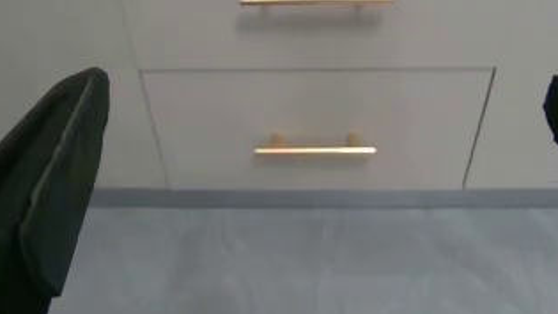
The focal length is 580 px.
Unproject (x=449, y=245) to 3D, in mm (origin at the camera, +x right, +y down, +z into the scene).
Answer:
(236, 121, 812)

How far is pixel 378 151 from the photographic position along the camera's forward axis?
27.77 inches

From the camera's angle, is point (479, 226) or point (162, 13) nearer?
point (162, 13)

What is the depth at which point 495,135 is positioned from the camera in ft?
2.230

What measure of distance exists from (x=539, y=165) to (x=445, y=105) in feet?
0.548

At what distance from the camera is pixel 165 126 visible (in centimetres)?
69.2

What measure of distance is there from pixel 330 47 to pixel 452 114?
171 mm

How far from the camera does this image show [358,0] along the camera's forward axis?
0.535 m

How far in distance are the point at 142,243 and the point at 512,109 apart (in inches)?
20.56

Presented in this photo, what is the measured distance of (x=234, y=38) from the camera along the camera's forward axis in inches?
23.17

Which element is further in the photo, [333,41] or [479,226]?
[479,226]

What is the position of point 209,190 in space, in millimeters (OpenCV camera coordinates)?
(-90, 43, 776)

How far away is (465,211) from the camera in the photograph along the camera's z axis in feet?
2.769

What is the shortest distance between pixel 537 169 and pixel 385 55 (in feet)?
0.896

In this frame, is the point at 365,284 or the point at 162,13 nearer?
the point at 162,13

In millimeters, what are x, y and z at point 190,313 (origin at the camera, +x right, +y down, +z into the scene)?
(-113, 199, 770)

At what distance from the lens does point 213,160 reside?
736mm

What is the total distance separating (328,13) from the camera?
0.561m

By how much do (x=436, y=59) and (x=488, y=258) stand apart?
334 mm

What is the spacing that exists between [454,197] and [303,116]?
302 mm

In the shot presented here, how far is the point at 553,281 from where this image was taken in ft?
2.534
